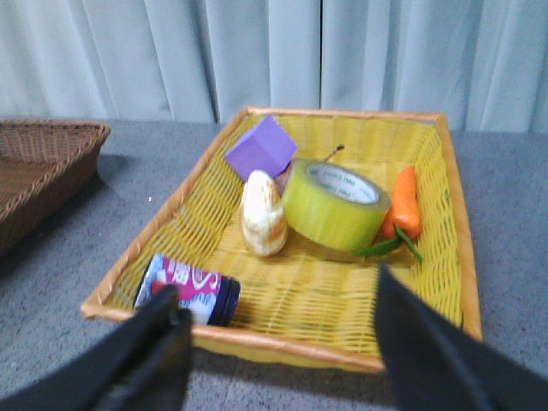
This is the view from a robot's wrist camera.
The tape — how wide is it in reality?
101 mm.
Distance from the tape at (334, 205) to the purple block at (265, 149)?
141 mm.
distance the brown basket at (48, 156) and the carrot at (404, 214)
536 mm.
Tell me the distance from the viewpoint to the tape.
405 mm.
Which lies at the greater depth: the brown basket at (48, 156) or the carrot at (404, 214)?
The brown basket.
